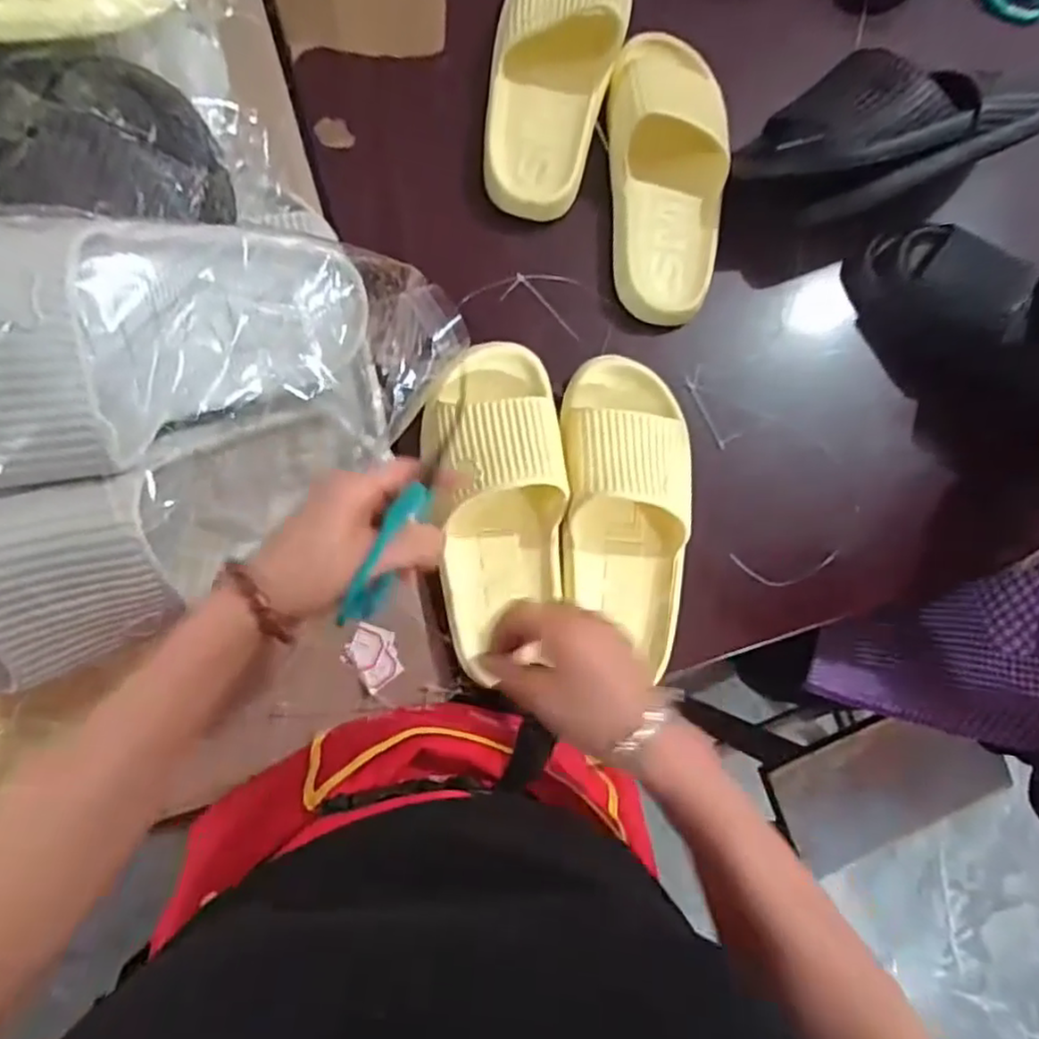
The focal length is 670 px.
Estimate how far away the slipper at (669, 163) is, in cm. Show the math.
Opposite edges: (663, 32), (676, 327)
Actual size parallel to the image plane: about 25.0 cm
Size in pixels = sqrt((676 - 663)^2 + (327 - 32)^2) = 295 px
Distance = focal length * actual size / size in pixels = 670 * 25.0 / 295 = 56.8 cm
